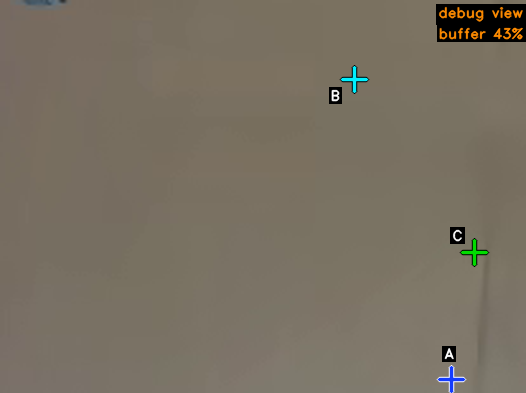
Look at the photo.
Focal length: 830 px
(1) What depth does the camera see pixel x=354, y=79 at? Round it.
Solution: Looks like 26 in.
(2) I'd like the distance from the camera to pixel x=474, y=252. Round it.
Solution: The camera is 24 in from pixel x=474, y=252.
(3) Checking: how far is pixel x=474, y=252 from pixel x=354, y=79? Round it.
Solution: Around 7 in.
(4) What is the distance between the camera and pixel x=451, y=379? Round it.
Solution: That's 23 in.
